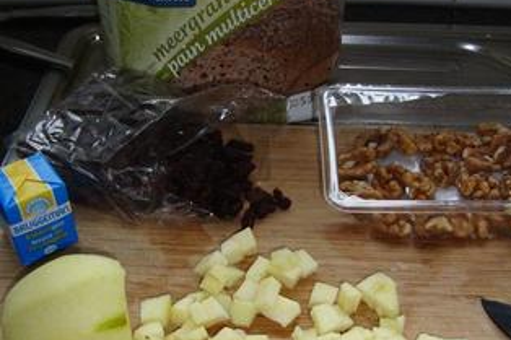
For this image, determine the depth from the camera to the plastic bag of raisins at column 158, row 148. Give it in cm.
~90.0 centimetres
